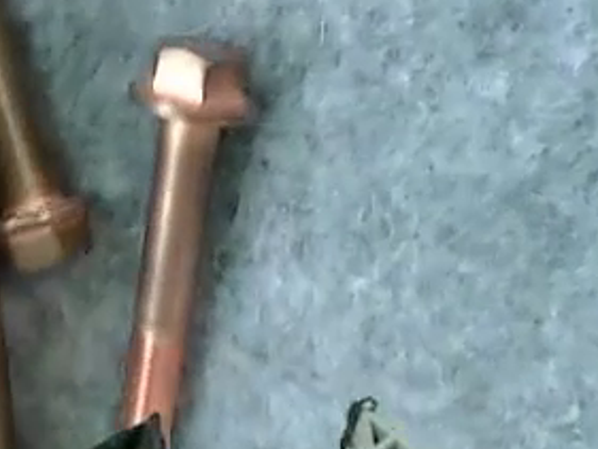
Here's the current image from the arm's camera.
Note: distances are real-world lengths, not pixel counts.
The vector from point (345, 67) to point (582, 356) has a length of 6.3 centimeters.
The estimated depth of point (345, 67) from the camera is 15.7 centimeters.
From the viewpoint of this photo, point (533, 5) is 15.3 centimeters away.
From the viewpoint of this photo, point (26, 324) is 17.1 centimeters away.
Point (443, 103) has a depth from the camera of 15.7 centimeters.
